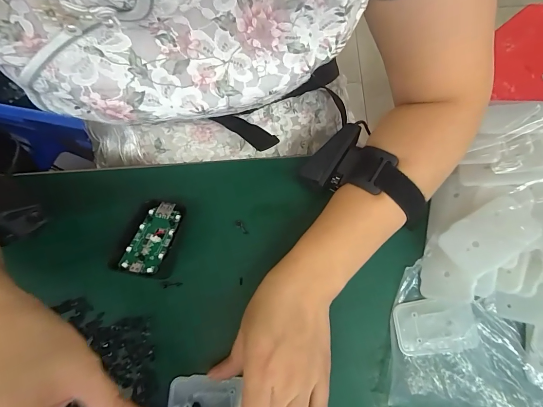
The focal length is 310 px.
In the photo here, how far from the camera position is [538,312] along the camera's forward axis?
23.1cm

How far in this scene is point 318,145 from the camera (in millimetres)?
382

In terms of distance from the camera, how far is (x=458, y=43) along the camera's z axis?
0.198m

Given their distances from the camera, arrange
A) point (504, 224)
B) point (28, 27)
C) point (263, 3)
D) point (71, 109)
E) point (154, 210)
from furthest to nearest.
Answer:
1. point (154, 210)
2. point (71, 109)
3. point (504, 224)
4. point (28, 27)
5. point (263, 3)

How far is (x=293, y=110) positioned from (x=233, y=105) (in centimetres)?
12.9

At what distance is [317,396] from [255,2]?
26.3 cm

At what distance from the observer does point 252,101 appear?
0.733ft

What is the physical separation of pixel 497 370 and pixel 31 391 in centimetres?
31.8

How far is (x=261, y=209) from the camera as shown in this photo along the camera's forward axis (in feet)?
0.969

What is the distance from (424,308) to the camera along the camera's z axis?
253 mm

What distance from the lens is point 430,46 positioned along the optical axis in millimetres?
207

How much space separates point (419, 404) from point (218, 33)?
1.032 ft

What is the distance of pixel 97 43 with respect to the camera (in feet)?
0.681

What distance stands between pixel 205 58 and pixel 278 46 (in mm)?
50

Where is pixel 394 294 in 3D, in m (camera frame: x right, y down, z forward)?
(0.112, 0.083, 0.267)

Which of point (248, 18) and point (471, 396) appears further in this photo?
point (471, 396)

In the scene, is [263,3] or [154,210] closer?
[263,3]

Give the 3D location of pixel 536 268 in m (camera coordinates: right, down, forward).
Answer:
(0.215, 0.052, 0.224)

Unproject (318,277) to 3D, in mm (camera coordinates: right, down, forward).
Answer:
(36, 56, 229)

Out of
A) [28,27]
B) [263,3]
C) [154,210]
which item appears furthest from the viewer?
[154,210]

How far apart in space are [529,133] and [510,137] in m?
0.014

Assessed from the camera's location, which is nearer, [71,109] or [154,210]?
[71,109]

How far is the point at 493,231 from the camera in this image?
0.221 metres
